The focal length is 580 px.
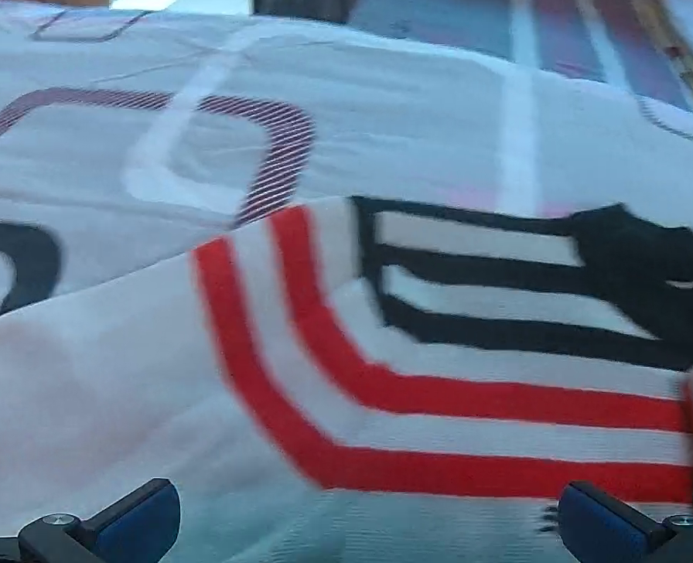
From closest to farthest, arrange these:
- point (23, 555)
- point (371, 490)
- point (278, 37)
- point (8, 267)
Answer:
point (23, 555), point (371, 490), point (8, 267), point (278, 37)

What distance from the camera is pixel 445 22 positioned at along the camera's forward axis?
1.222m

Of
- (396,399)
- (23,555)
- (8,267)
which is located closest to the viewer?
(23,555)

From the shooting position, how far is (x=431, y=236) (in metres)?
0.290

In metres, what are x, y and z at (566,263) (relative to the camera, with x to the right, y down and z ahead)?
(0.115, -0.011, 0.289)

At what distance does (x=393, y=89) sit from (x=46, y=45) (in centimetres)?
31.8

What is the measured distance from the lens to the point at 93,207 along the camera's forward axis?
0.308 m

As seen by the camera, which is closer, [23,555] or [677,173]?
[23,555]

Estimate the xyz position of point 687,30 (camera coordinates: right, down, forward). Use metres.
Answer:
(0.819, -0.643, 1.145)

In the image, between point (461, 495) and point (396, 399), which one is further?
point (396, 399)

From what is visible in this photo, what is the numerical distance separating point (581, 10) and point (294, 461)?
1597 millimetres

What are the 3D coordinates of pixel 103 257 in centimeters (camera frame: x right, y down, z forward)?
(-12.7, -1.4, 28.4)

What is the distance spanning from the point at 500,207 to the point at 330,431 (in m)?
0.175

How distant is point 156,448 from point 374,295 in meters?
0.116

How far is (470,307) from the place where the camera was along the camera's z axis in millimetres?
264

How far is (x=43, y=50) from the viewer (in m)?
0.439

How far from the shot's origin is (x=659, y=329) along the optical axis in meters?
0.262

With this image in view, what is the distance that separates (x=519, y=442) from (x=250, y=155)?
228 mm

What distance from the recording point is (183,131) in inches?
14.09

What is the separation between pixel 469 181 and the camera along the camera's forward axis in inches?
13.28

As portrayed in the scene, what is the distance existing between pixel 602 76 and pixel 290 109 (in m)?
0.989

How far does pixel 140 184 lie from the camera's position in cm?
32.2

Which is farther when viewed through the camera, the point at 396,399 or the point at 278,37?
the point at 278,37
